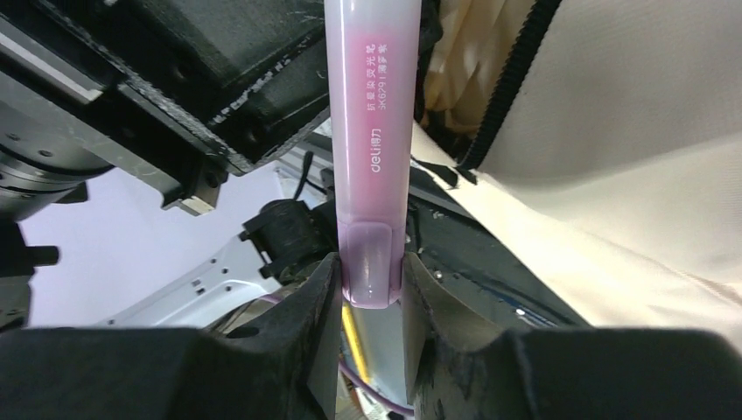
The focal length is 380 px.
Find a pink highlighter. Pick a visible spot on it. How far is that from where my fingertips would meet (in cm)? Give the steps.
Where the fingertips would meet: at (372, 260), depth ≈ 14.9 cm
Pink highlighter: at (372, 26), depth ≈ 8.9 cm
Ahead = object depth - fingertip depth = 8.9 - 14.9 = -6.0 cm
Right of the fingertips ≈ 0.0 cm
Down from the fingertips ≈ -6.3 cm
Total distance = √(ahead² + right² + down²) = √((-6.0)² + 0.0² + (-6.3)²) = 8.7 cm
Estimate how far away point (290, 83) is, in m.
0.13
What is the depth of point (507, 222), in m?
0.25
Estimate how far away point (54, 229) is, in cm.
54.5
